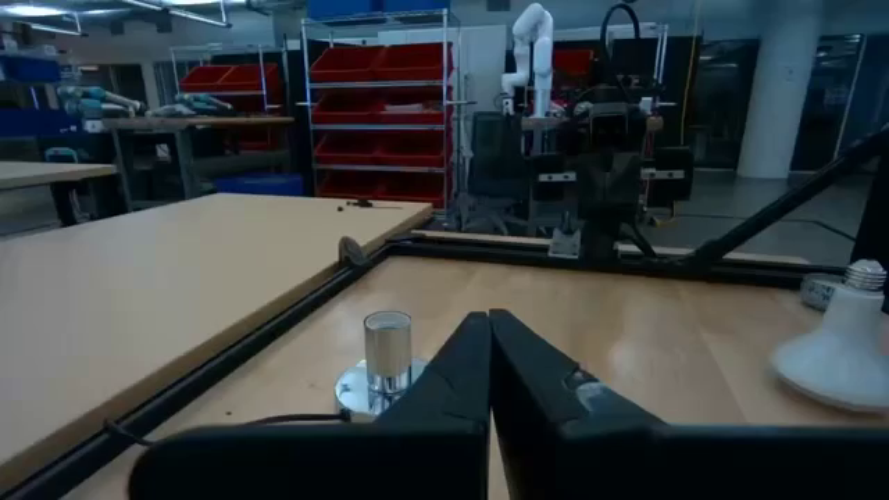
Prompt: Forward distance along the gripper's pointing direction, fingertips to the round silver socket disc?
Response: 0.218 m

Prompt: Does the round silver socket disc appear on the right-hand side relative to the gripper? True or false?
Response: false

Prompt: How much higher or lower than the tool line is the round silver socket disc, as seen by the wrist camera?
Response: 0.193 m down

